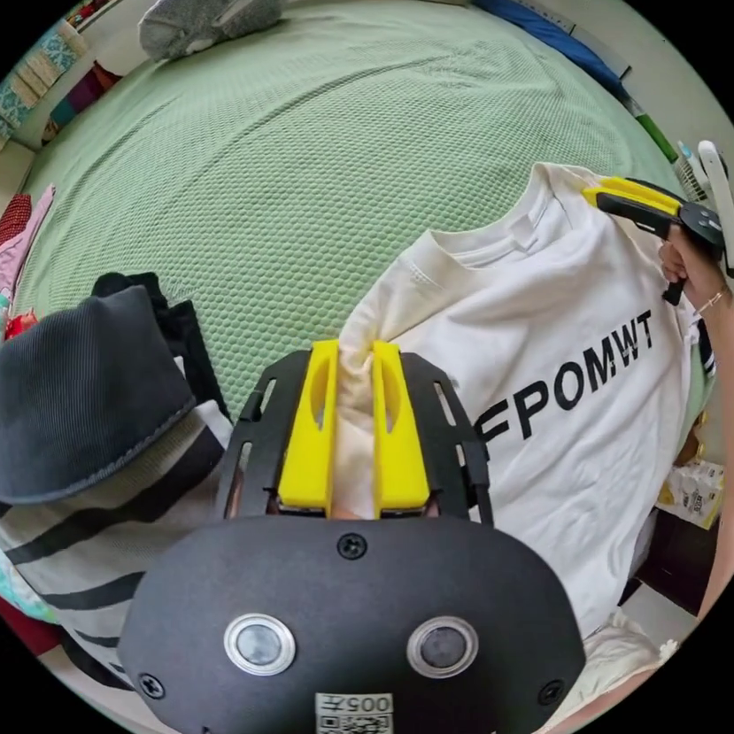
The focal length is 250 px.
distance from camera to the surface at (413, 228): 0.172 meters
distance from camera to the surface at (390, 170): 0.176 meters
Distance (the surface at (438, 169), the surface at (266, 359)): 0.220 meters
